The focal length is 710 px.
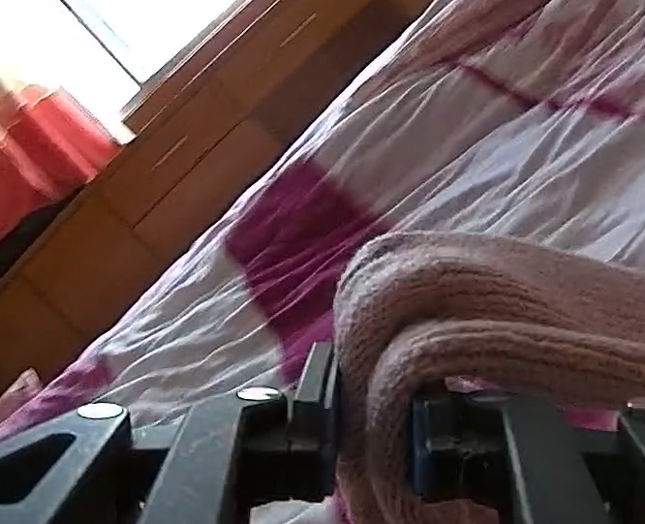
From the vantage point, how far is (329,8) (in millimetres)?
2277

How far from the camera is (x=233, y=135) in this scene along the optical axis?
2288 mm

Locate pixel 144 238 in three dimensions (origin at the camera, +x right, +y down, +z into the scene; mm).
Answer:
(-574, -69, 2291)

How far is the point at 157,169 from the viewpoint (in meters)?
2.28

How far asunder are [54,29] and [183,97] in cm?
76.2

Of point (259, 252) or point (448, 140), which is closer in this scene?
point (448, 140)

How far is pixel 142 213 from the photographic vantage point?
228.6 centimetres

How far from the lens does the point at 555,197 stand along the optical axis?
55.9 cm

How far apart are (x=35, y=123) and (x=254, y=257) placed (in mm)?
1712

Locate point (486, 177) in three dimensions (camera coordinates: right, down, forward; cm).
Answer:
(15.8, -8.1, 68.4)

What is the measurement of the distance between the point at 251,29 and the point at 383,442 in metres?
2.31

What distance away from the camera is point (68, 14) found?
2.58 meters

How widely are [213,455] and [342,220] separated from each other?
81.3cm

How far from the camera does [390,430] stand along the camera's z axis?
0.364ft

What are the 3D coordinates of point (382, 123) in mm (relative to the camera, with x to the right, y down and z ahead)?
(74, -174, 897)

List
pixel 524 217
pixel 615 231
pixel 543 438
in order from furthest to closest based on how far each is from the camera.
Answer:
pixel 524 217
pixel 615 231
pixel 543 438

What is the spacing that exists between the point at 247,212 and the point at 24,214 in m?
1.63

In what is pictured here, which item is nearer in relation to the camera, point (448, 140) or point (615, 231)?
point (615, 231)

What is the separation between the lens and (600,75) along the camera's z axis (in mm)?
642

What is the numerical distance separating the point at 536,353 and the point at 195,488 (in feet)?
0.20

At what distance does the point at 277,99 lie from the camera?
7.510ft

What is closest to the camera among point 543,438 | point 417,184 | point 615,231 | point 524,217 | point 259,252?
point 543,438
